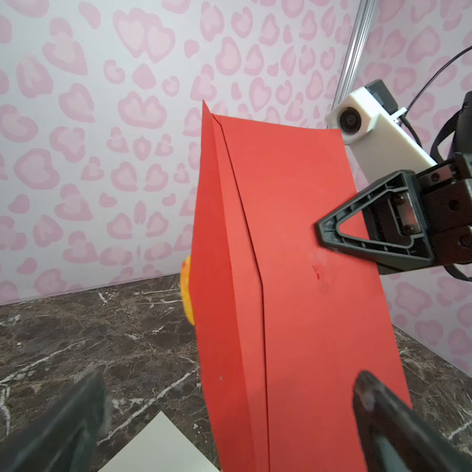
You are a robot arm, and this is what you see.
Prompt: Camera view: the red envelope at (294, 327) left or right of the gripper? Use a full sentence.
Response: To bring the tool in line with the red envelope at (294, 327), nudge it right.

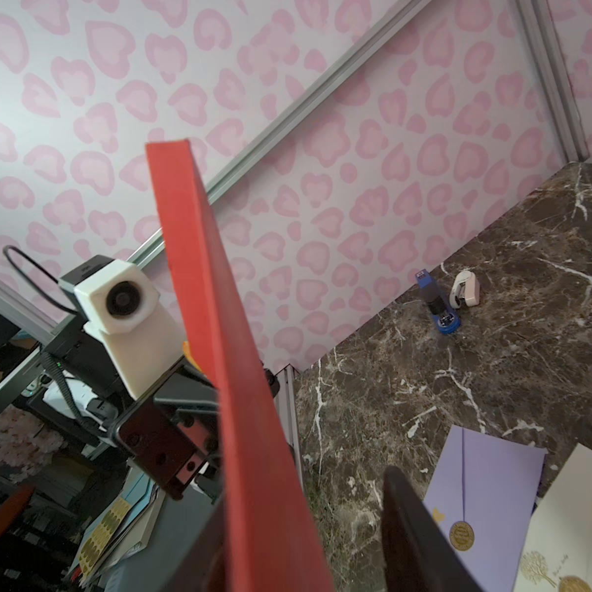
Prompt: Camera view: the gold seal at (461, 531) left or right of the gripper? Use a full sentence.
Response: To bring the tool in line with the gold seal at (461, 531), nudge it right.

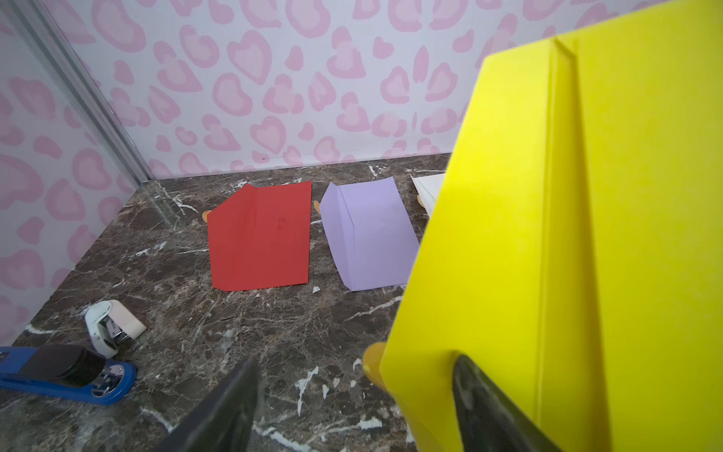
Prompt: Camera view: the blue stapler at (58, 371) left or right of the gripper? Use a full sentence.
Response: To bring the tool in line with the blue stapler at (58, 371), nudge it left.

